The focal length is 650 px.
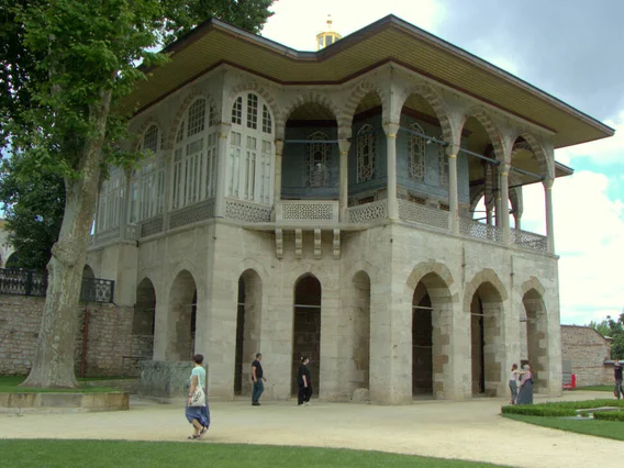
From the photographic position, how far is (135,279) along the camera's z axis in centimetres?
2183

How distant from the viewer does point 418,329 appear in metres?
23.4

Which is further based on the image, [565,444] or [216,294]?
[216,294]

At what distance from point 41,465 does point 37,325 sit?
1387cm

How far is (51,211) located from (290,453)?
2170 cm

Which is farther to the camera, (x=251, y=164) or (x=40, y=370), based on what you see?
(x=251, y=164)

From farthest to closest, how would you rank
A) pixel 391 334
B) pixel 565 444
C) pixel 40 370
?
pixel 391 334, pixel 40 370, pixel 565 444

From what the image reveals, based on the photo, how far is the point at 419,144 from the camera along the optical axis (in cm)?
2186

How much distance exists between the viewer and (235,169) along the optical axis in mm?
19039

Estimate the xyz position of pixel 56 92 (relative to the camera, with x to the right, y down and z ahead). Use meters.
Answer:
(-5.69, -3.14, 14.63)

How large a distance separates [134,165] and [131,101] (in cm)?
610

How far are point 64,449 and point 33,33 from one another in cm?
963

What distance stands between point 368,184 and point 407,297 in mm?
4663

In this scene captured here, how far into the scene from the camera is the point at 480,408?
53.5 ft

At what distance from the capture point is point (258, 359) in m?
16.4

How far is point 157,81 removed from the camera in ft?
67.0

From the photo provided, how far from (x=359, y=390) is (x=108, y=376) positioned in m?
8.11

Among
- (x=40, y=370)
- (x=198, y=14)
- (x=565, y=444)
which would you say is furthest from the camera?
(x=198, y=14)

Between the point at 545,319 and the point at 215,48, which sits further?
the point at 545,319

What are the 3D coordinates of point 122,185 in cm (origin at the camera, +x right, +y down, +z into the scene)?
(-682, -176, 2362)

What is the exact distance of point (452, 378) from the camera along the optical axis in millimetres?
18757

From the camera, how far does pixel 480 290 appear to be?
2127 cm

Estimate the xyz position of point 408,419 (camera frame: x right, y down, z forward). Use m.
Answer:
(1.97, 3.79, 13.38)
